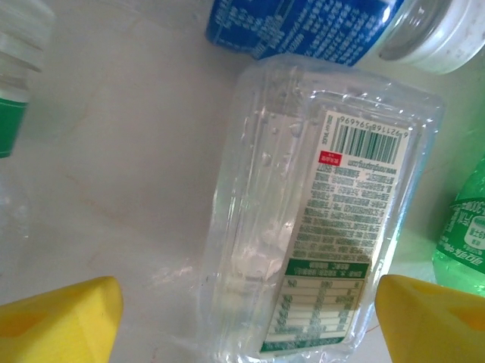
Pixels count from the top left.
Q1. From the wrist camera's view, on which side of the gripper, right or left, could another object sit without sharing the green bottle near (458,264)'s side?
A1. Left

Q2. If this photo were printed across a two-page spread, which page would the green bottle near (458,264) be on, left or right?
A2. Right

